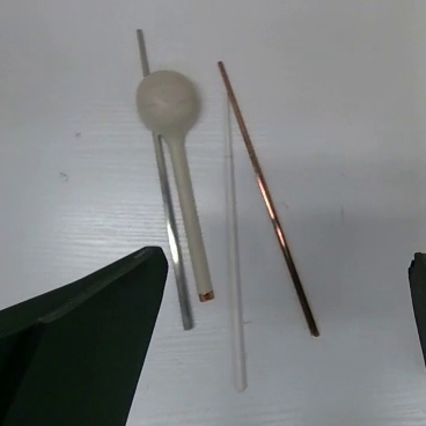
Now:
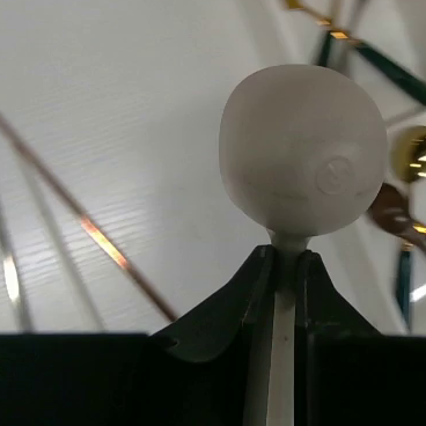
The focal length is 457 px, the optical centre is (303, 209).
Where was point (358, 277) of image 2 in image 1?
out of view
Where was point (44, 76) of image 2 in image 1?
[269, 48]
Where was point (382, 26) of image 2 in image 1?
out of view
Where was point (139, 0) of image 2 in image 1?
[363, 11]
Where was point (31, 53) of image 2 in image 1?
[266, 27]
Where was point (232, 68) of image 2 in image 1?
[420, 88]
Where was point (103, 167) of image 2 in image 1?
[288, 135]
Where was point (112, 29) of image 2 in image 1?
[334, 27]
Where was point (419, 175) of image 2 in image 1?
out of view
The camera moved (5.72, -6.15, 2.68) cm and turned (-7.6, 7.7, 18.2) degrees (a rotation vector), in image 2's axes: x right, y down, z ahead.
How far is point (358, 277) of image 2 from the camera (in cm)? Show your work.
Same point in image 1: out of view, so can't triangulate
Depth ≈ 35.1 cm
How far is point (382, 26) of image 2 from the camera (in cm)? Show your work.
Same point in image 1: out of view, so can't triangulate
Depth ≈ 36.9 cm
